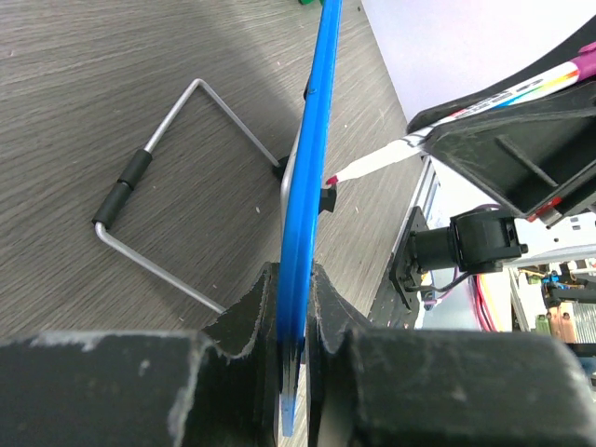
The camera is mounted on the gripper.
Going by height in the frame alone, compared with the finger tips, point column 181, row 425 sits lower.
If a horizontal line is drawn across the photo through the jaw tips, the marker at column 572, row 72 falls above it.
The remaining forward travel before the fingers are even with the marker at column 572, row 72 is 8 cm.
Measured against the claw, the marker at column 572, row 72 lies right.
